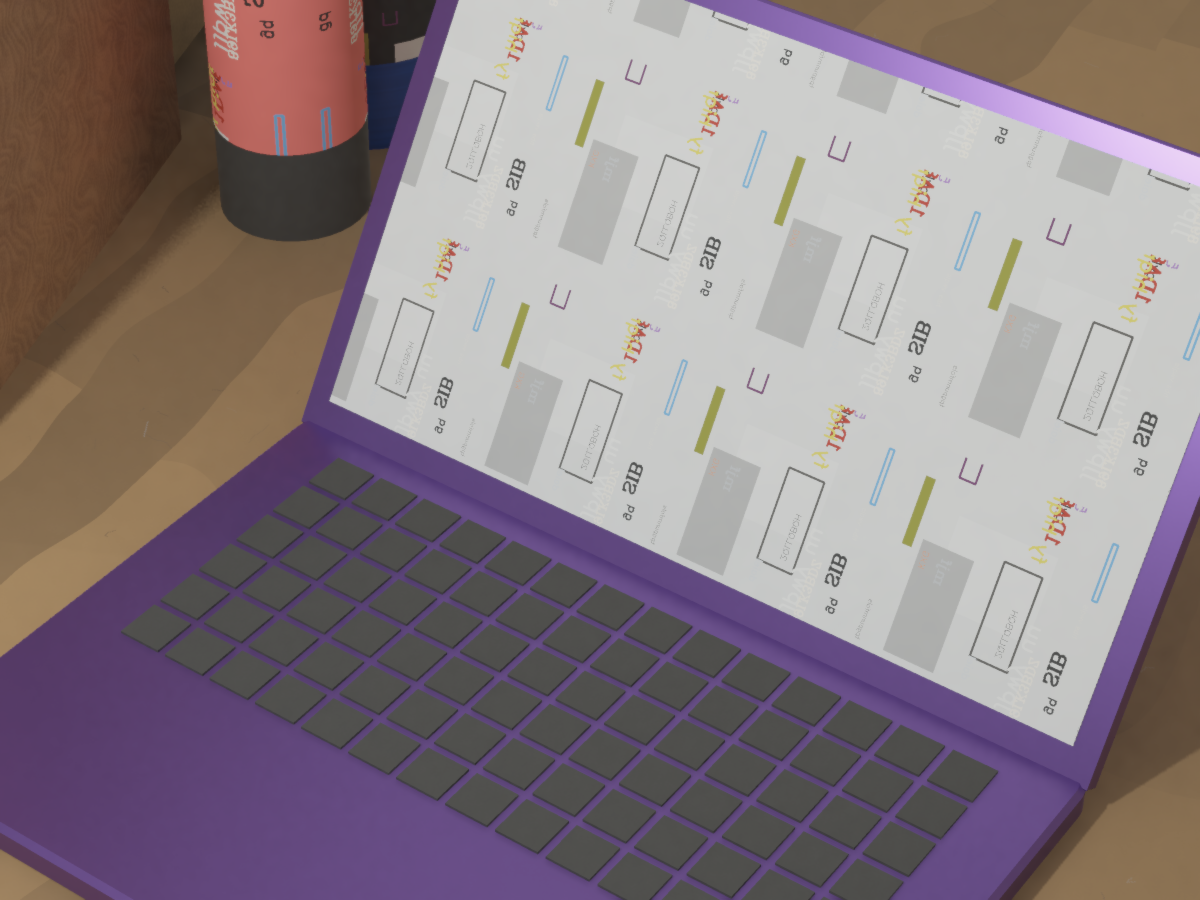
[request] For this image, determine the depth of pixel (843, 534).
[reply] Approximately 950 mm.
[request] How far into the scene is pixel (368, 822), counting from the camera?
[reply] Approximately 897 mm.
[request] Find the distance between the laptop near (662, 498) and the camera.
[reply] Approximately 982 mm.
[request] I'd like to know the distance between the laptop near (662, 498) and pixel (368, 822).
[reply] Approximately 157 mm.
[request] What's the depth to pixel (551, 538)?
[reply] Approximately 1002 mm.
[request] How far is pixel (370, 174) from where the picture was taken?
[reply] Approximately 1196 mm.
